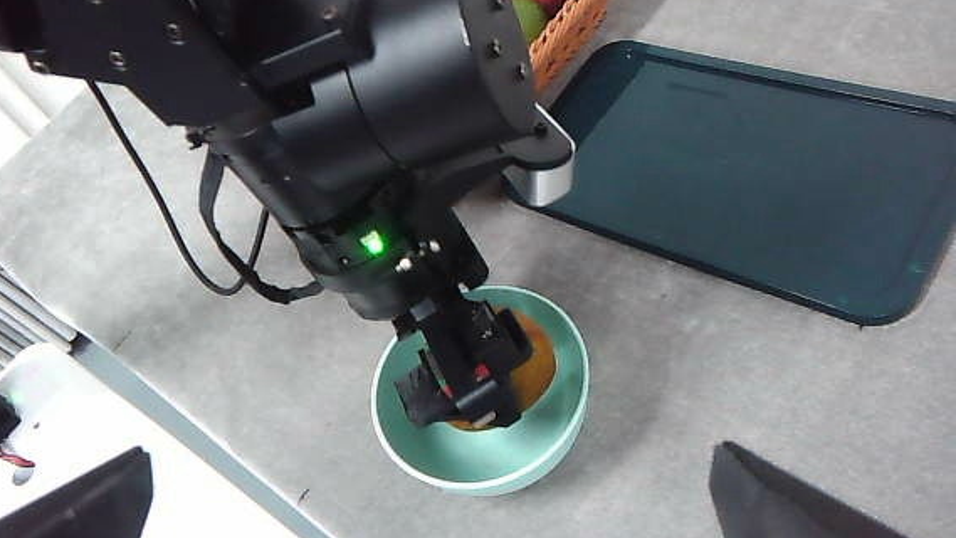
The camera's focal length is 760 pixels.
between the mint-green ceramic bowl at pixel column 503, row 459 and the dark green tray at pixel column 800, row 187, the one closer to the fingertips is the mint-green ceramic bowl.
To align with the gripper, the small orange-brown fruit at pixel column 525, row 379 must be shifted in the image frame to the left.
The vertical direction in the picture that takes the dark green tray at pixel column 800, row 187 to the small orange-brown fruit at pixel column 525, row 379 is down.
